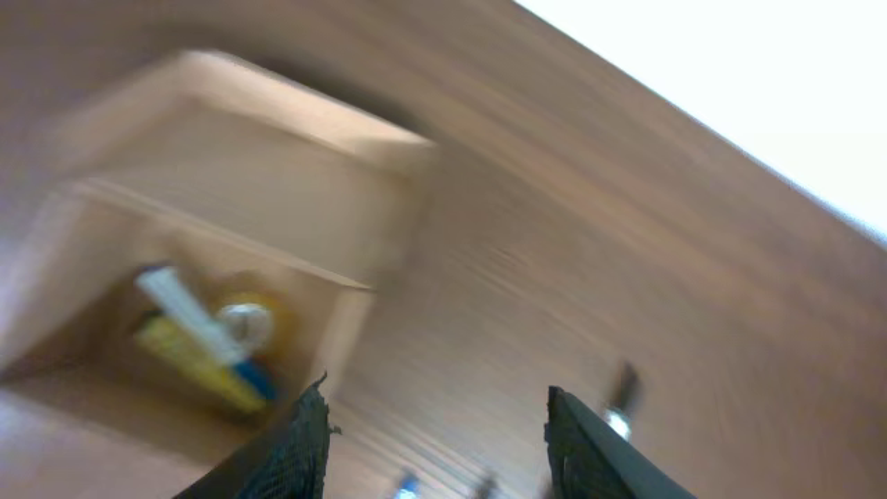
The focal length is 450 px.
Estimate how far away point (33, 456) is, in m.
0.35
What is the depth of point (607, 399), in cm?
40.5
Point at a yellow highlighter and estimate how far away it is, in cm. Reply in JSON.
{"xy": [161, 337], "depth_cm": 36.4}
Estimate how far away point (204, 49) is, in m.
0.40
